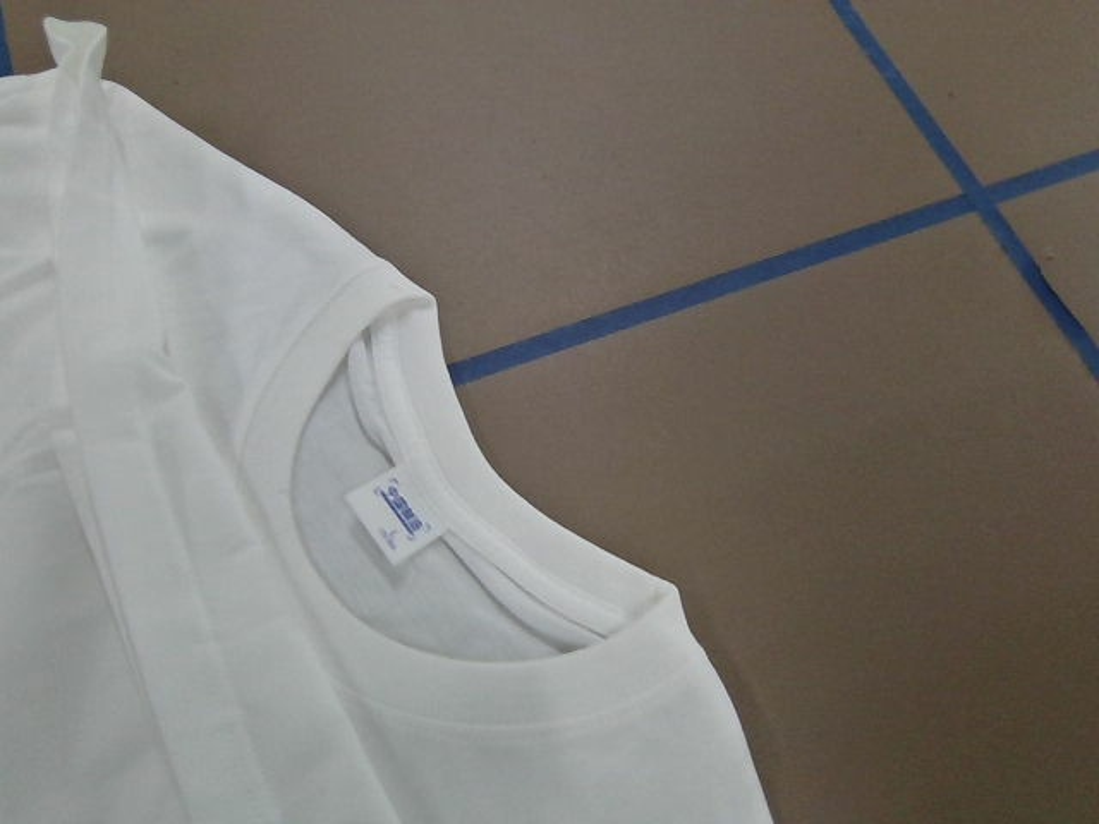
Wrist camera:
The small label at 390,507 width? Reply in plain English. A grasp on the small label at 390,507 requires a jaw opening of about 2.3 cm.
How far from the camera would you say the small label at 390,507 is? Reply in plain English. Measured from the camera, the small label at 390,507 is 28.7 cm away.
